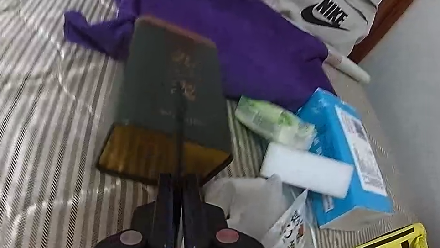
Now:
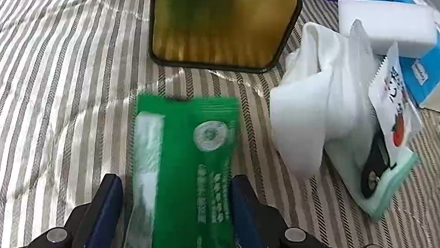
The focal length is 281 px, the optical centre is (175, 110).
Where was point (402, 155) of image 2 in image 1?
out of view
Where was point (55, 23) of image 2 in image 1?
[16, 98]
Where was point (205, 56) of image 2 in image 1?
[141, 171]
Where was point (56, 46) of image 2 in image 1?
[15, 127]
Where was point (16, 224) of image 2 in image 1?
out of view
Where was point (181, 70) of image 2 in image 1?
[119, 180]
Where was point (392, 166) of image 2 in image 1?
out of view
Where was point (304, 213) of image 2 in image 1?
out of view
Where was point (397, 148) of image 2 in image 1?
out of view
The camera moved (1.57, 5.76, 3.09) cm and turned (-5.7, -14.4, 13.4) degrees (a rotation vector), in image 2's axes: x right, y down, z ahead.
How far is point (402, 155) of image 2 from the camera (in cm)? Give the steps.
In image 1: out of view, so can't triangulate
Estimated depth ≈ 13.7 cm
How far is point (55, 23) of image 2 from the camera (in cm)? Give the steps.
In image 1: (16, 98)
Lens distortion: too large to triangulate
Estimated depth ≈ 18.8 cm
